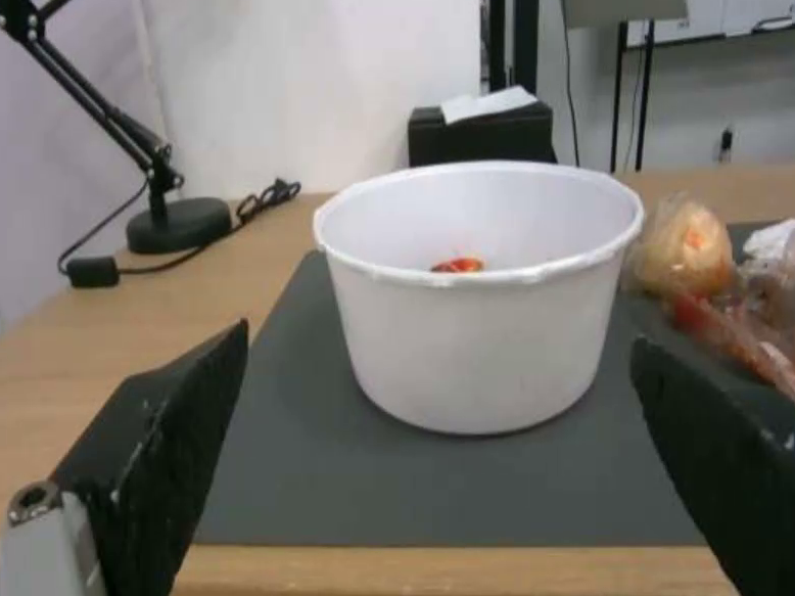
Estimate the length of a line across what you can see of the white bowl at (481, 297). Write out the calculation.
Physical size ≈ 17.1 cm
Edges: (339, 311), (616, 285)
Apparent size = √((616 - 339)² + (311 - 285)²) = 278 px
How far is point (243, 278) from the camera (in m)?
0.570
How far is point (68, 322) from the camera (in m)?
0.521
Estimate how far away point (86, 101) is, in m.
0.648
